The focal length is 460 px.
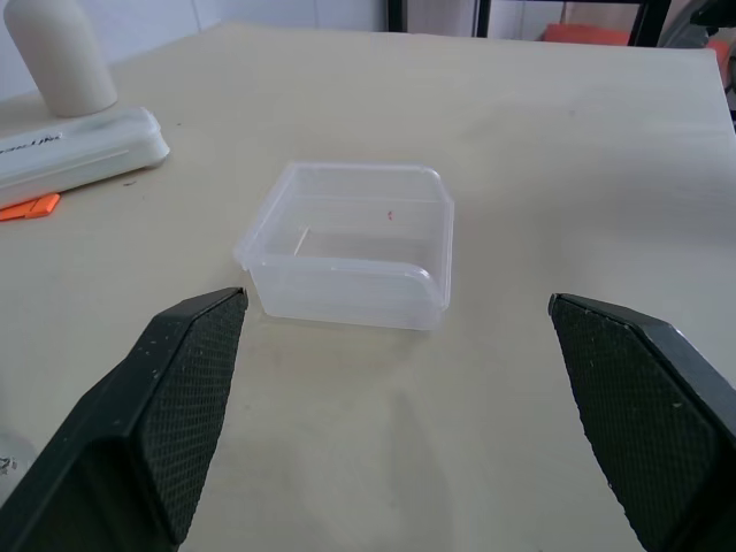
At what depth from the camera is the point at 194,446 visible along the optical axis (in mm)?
71

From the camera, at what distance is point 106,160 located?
38.8 cm

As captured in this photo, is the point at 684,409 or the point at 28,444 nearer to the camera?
the point at 684,409

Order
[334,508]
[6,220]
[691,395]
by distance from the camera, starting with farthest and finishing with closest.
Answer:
[6,220] > [334,508] > [691,395]

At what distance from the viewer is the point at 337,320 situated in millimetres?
246

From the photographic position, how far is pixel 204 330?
0.255 ft

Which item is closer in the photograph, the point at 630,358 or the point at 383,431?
the point at 630,358

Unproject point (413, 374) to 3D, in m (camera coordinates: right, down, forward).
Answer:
(0.022, 0.047, 0.220)

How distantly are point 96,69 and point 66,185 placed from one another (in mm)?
215

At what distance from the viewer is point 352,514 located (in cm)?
17.0

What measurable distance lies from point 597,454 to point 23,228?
0.423 metres

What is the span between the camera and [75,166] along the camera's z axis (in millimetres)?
379

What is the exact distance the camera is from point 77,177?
383mm

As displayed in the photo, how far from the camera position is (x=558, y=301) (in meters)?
0.100

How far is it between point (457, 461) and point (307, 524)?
6.3cm

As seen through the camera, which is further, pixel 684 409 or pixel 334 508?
pixel 334 508

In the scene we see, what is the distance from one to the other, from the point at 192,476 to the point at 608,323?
0.244 feet

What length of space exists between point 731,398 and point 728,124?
50.1 cm

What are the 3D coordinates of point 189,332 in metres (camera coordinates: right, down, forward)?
(-0.028, 0.009, 0.072)

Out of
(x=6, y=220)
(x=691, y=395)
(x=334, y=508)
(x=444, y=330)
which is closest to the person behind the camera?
(x=691, y=395)

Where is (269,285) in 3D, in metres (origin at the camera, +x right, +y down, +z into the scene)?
(-0.052, 0.004, 0.238)

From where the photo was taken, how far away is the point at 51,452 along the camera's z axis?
55 mm
